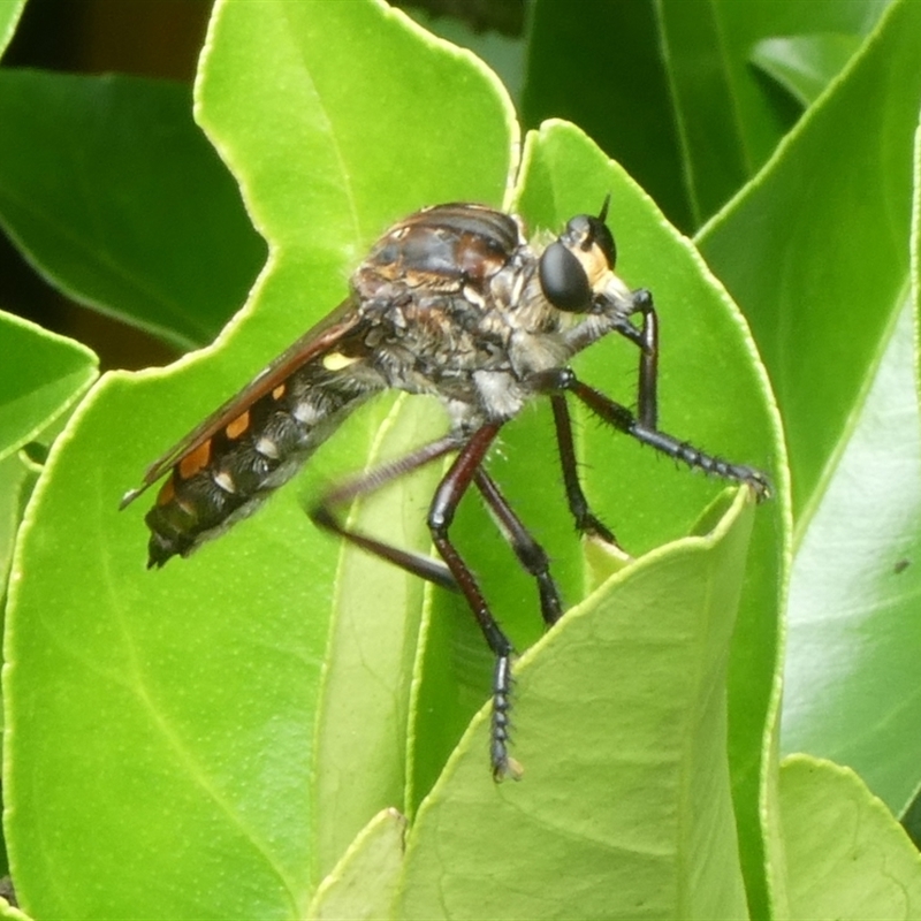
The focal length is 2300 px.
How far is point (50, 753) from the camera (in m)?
0.08
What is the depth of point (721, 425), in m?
0.09
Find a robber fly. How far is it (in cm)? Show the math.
Location: (454, 352)
Opposite edges: (150, 527), (647, 292)
Apparent span = sqrt((647 - 150)^2 + (527 - 292)^2) = 550 px
Actual span: about 2.5 cm
Depth = focal length * actual span / apparent span = 2300 * 2.5 / 550 = 10.5 cm
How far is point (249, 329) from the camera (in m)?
0.09
